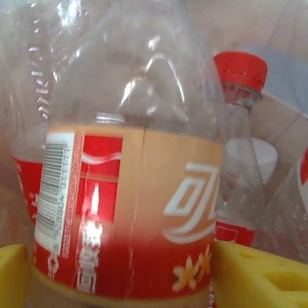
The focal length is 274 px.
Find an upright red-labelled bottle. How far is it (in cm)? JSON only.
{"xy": [130, 210], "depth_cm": 7.1}
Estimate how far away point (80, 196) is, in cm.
7.7
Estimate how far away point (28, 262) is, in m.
0.094
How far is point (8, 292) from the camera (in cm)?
7.9
